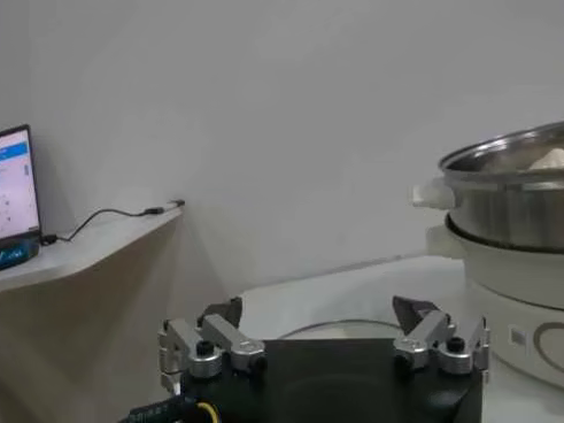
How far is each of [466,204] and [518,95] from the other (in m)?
0.419

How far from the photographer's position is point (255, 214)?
0.796m

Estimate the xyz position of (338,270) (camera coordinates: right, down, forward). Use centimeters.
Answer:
(12.0, 12.6, 79.8)

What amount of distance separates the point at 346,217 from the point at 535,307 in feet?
1.481

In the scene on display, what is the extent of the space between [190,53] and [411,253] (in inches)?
23.41

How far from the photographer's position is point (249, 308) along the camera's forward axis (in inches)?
28.38

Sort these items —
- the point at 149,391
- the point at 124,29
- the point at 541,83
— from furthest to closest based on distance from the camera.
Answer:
the point at 149,391
the point at 124,29
the point at 541,83

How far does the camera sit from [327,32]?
27.26 inches

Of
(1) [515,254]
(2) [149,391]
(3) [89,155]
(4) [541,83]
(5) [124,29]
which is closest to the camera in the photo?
(1) [515,254]

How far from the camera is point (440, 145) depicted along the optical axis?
27.64 inches

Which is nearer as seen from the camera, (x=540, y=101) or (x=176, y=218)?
(x=540, y=101)

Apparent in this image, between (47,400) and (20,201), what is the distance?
1.823 feet

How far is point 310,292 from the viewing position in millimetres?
719

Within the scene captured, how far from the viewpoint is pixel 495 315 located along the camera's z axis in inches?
14.87

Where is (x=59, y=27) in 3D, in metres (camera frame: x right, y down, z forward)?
(-0.448, -0.371, 0.777)

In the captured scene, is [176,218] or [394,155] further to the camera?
[176,218]

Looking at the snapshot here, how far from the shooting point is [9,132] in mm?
833

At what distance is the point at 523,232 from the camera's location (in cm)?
31.9

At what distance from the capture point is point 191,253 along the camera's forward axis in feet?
2.758

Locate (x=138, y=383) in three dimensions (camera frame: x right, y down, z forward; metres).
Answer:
(-0.357, 0.427, 0.946)

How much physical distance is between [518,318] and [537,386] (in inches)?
2.80

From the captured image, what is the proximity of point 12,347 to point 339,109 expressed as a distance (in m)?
1.001

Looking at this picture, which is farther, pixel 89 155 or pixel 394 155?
pixel 89 155
